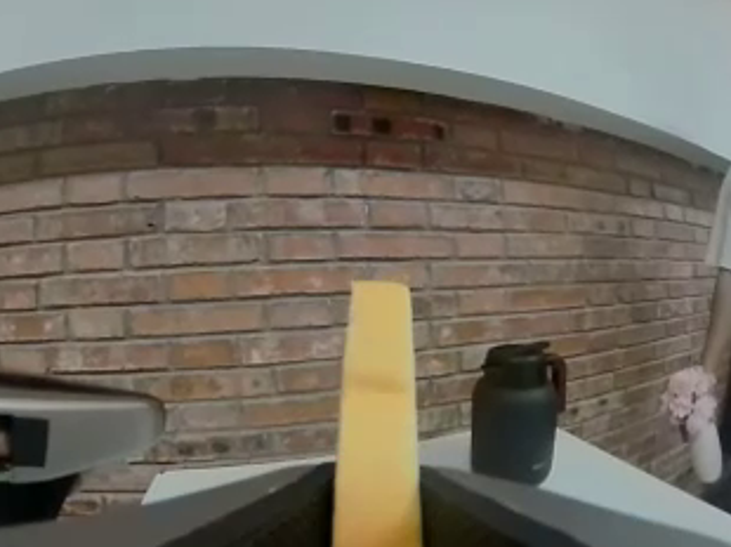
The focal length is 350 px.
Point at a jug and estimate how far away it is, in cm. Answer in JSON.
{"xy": [519, 397], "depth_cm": 49.0}
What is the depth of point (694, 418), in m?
0.607
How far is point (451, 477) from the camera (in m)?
0.096
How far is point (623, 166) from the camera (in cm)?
84.0
